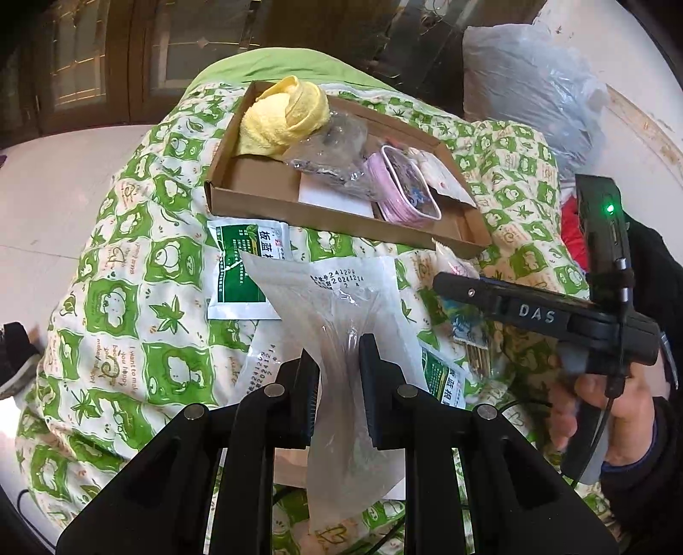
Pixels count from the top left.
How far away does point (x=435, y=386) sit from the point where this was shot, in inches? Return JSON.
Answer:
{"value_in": 6.8}
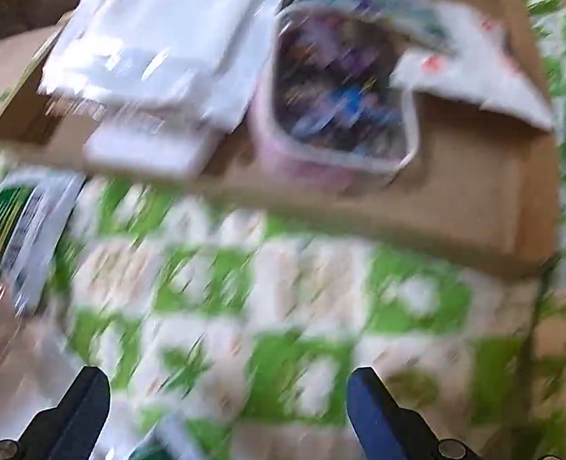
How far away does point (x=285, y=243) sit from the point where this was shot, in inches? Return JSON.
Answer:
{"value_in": 6.5}
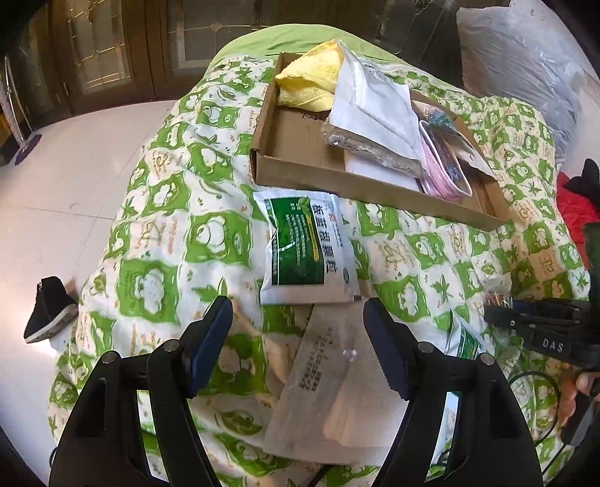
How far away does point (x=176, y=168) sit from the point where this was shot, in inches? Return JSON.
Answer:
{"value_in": 6.0}
